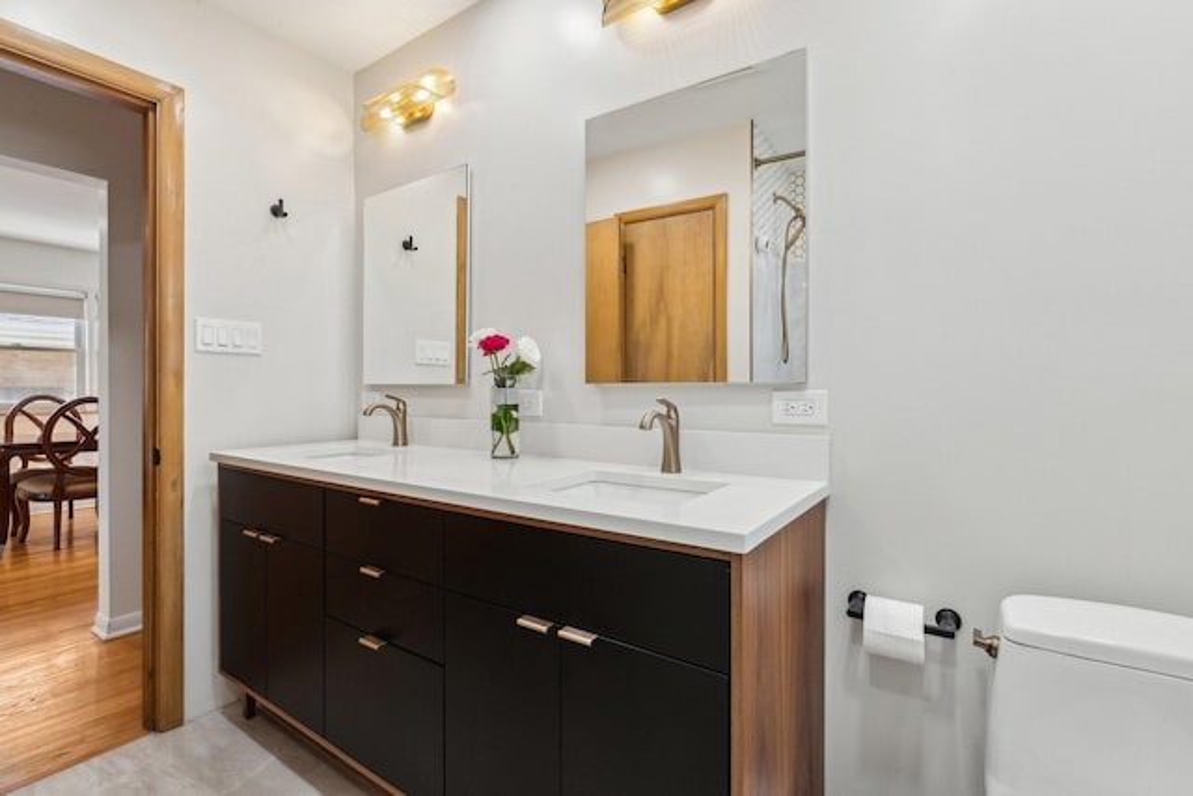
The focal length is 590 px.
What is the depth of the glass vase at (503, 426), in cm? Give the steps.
Opposite edges: (504, 387), (504, 458)
Actual size: about 22.0 cm
Size in the image = 458 - 387 = 71 px
Distance from the camera = focal length * actual size / size in the image = 590 * 22.0 / 71 = 182.8 cm
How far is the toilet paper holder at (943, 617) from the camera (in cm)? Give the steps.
Opposite edges: (847, 603), (962, 626)
Actual size: about 24.4 cm
Size in the image = sqrt((962 - 847)^2 + (626 - 603)^2) = 117 px
Distance from the camera = focal length * actual size / size in the image = 590 * 24.4 / 117 = 123.0 cm
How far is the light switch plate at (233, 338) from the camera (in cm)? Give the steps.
Opposite edges: (194, 334), (263, 338)
Actual size: about 24.3 cm
Size in the image = sqrt((263 - 194)^2 + (338 - 334)^2) = 69 px
Distance from the camera = focal length * actual size / size in the image = 590 * 24.3 / 69 = 207.8 cm
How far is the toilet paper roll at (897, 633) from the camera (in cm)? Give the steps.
Opposite edges: (892, 598), (892, 659)
Actual size: about 12.4 cm
Size in the image = 659 - 598 = 61 px
Distance from the camera = focal length * actual size / size in the image = 590 * 12.4 / 61 = 119.9 cm
